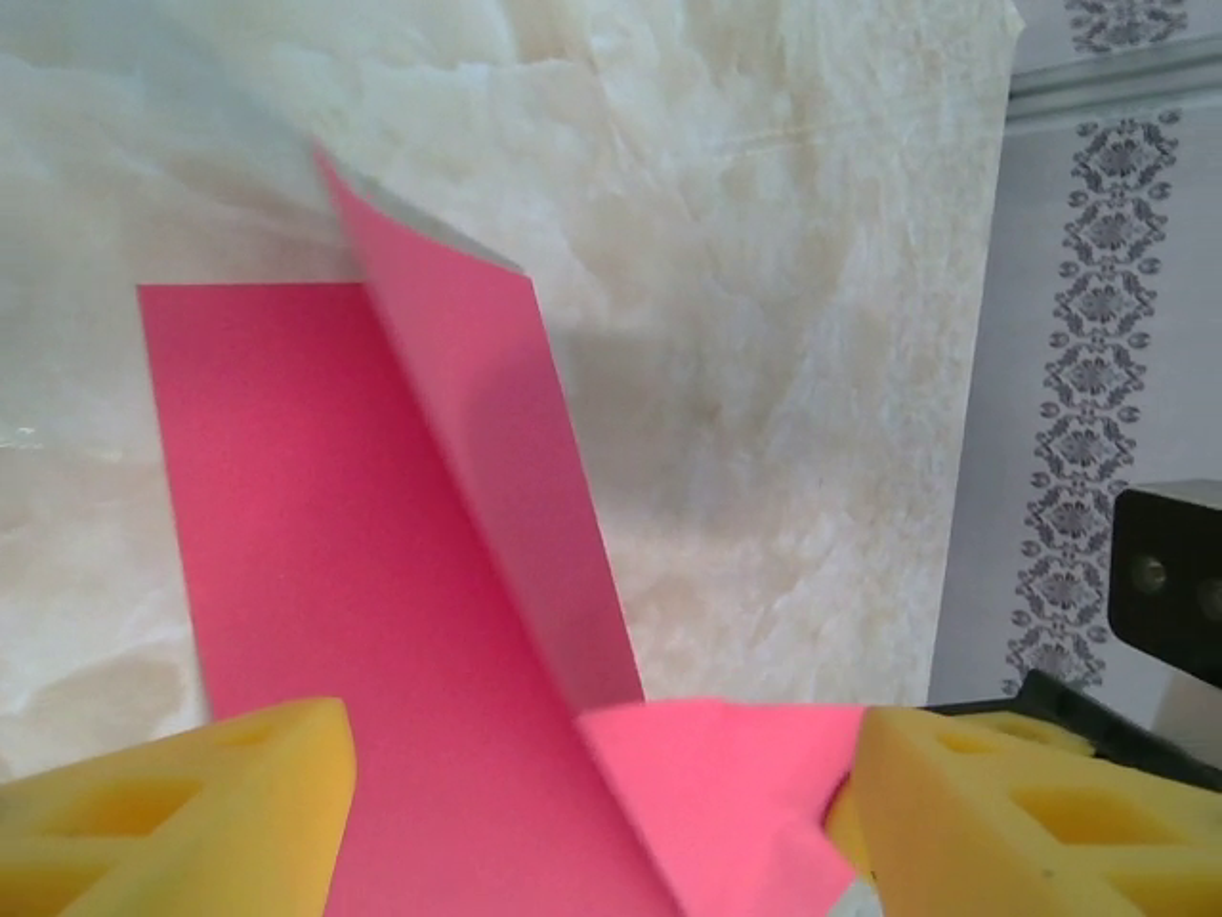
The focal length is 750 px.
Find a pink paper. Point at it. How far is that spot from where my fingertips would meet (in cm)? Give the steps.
Where the fingertips would meet: pixel (605, 739), depth ≈ 9.4 cm
Pink paper: pixel (340, 577), depth ≈ 17.1 cm
Ahead = object depth - fingertip depth = 17.1 - 9.4 = 7.7 cm
Right of the fingertips ≈ -6.0 cm
Down from the fingertips ≈ -0.9 cm
Distance = √(ahead² + right² + down²) = √(7.7² + (-6.0)² + (-0.9)²) = 9.8 cm
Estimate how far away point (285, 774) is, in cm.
7.6
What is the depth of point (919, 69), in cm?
41.8
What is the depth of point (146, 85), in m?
0.130
